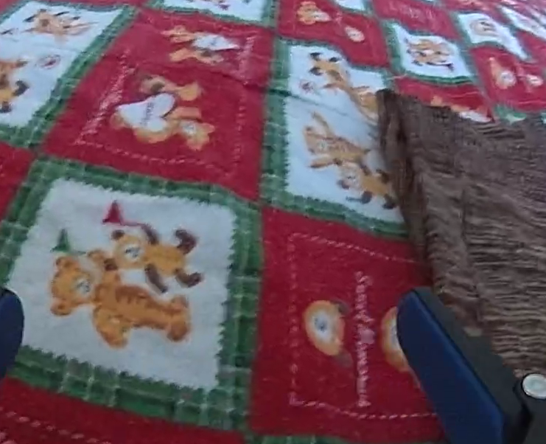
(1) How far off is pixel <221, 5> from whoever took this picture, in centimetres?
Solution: The estimated depth of pixel <221, 5> from the camera is 30.5 centimetres.
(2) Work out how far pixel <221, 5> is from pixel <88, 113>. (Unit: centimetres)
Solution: The real-world distance between pixel <221, 5> and pixel <88, 113> is approximately 16.6 centimetres.
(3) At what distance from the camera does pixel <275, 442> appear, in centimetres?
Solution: Relative to the camera, pixel <275, 442> sits at a depth of 12.6 centimetres.
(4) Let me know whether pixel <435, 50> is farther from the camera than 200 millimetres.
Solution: yes
